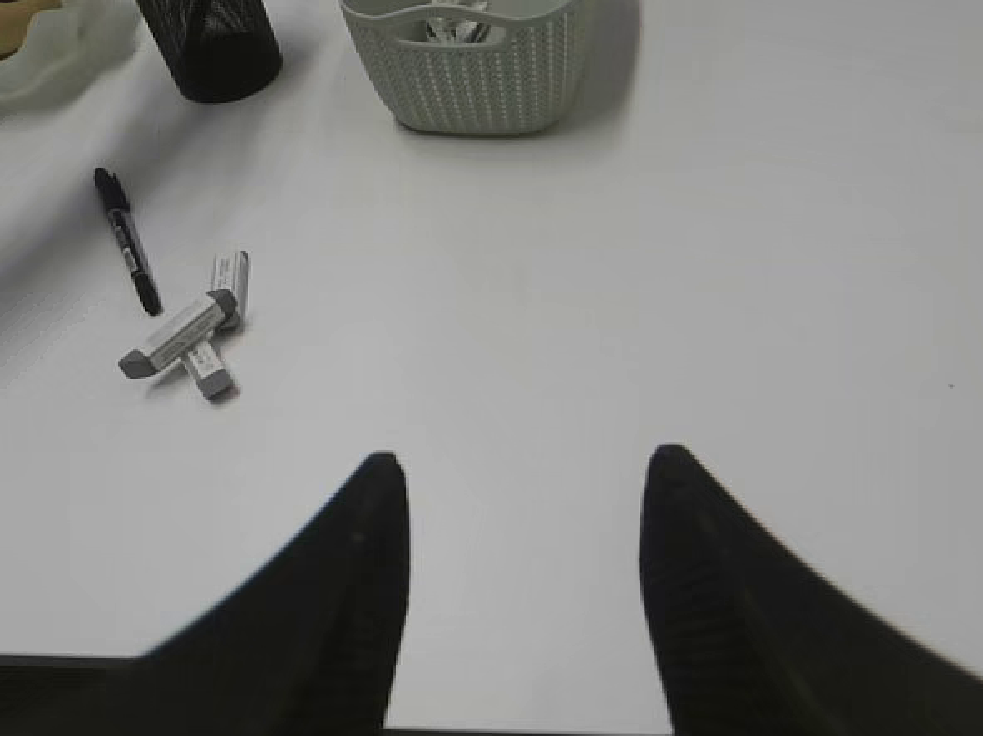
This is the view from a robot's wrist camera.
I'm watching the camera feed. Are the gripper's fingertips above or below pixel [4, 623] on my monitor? The gripper's fingertips appear above pixel [4, 623] in the 2D image.
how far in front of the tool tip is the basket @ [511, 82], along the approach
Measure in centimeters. The basket @ [511, 82]: 40.9 cm.
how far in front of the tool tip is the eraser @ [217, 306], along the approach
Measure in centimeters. The eraser @ [217, 306]: 30.1 cm.
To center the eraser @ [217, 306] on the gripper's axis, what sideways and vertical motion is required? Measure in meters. Move the gripper 0.156 m to the left and 0.087 m down.
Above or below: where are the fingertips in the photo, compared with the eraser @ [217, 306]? The fingertips appear below the eraser @ [217, 306] in the photo.
